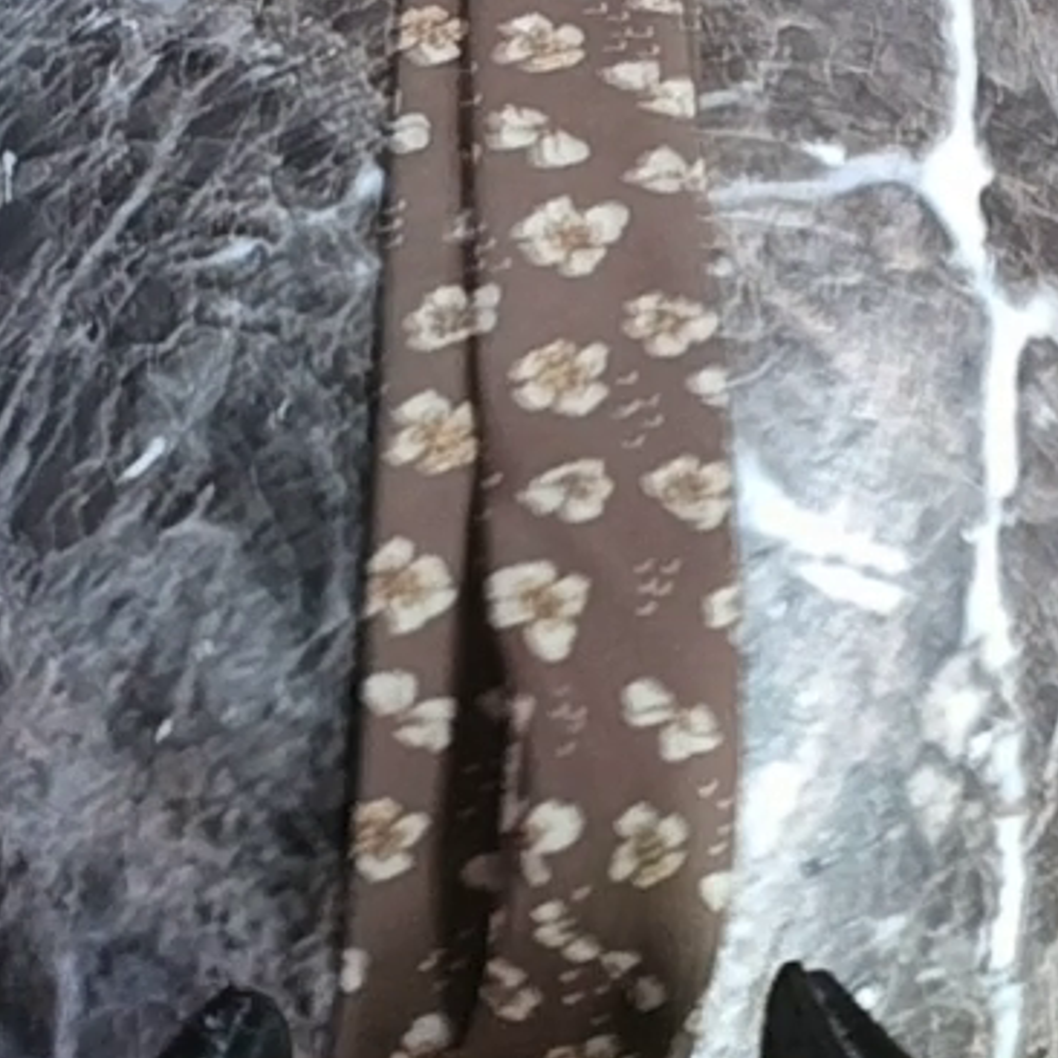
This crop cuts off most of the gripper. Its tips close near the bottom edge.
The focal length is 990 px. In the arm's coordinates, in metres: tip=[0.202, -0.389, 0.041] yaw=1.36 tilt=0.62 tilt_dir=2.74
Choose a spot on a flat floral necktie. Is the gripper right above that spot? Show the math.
Flat floral necktie: pixel (547, 588)
Spot straight below the gripper: (502, 970)
Gap right in the picture: about 0.006 m
Gap up in the picture: about 0.048 m
Picture right, in the arm's axes = (cos(yaw), sin(yaw)) = (cos(1.36), sin(1.36)) = (0.209, 0.978)
Picture up, in the arm's axes = (-sin(yaw), cos(yaw)) = (-0.978, 0.209)
Move = gap right * picture right + gap up * picture up = 0.006 * (0.209, 0.978) + 0.048 * (-0.978, 0.209) = (-0.046, 0.016) m
New position = tip + move = (0.202, -0.389) + (-0.046, 0.016) = (0.156, -0.373) m
Length of the move = sqrt((-0.046)^2 + 0.016^2) = 0.049 m
Lined up (within 0.02 m)? 0.049 >= 0.02, so no
